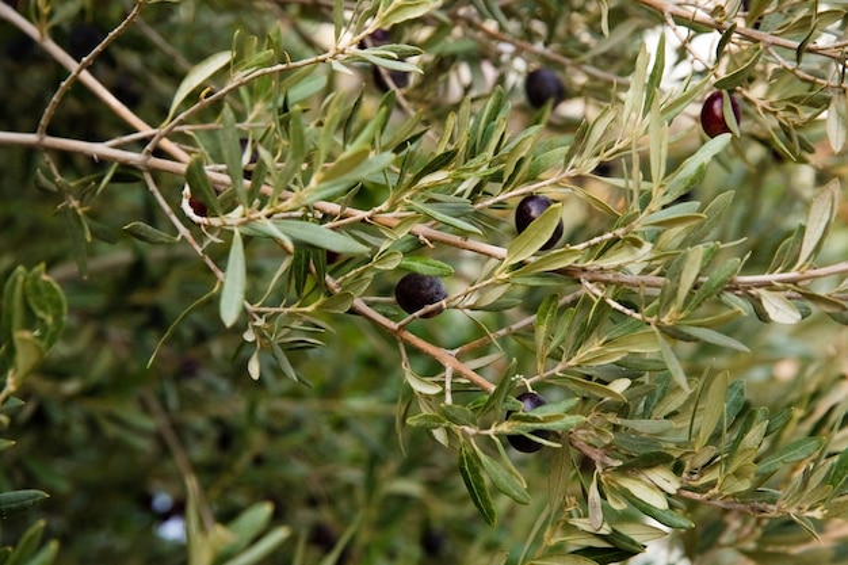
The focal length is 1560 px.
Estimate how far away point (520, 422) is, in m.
0.524
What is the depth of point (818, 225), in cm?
53.7
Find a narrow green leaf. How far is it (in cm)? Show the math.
Position in the image: (306, 235)
Edges: (243, 226), (369, 249)
Size in pixels = √((369 − 243)² + (249 − 226)²) = 128 px
Real size ≈ 4.1 cm
Depth = focal length × real size / size in pixels = 1560 × 4.1 / 128 = 50.0 cm
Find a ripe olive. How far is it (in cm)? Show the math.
Position in the image: (539, 434)
Edges: (526, 451), (531, 393)
Size in pixels = √((531 − 526)² + (451 − 393)²) = 58 px
Real size ≈ 2.1 cm
Depth = focal length × real size / size in pixels = 1560 × 2.1 / 58 = 56.5 cm
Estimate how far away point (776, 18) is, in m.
0.610
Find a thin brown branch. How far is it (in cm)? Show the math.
Position in the image: (415, 340)
Edges: (327, 285), (493, 389)
Size in pixels = √((493 − 327)² + (389 − 285)²) = 196 px
Real size ≈ 7.1 cm
Depth = focal length × real size / size in pixels = 1560 × 7.1 / 196 = 56.5 cm
